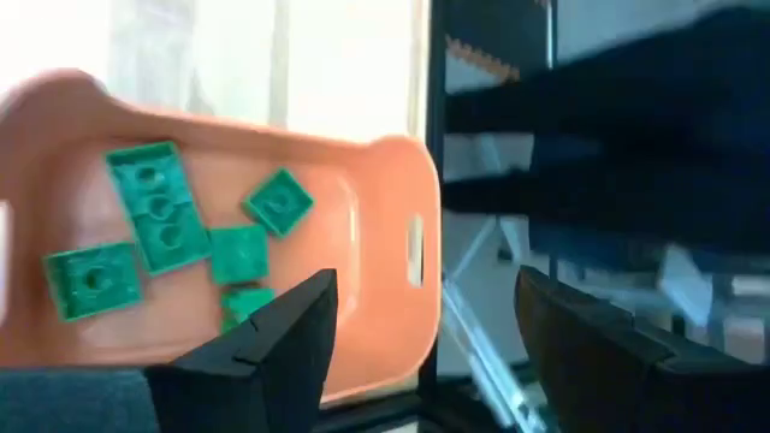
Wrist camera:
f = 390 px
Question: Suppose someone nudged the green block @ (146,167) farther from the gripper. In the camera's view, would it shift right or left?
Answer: Left

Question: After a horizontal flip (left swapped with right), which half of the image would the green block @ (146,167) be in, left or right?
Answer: Right

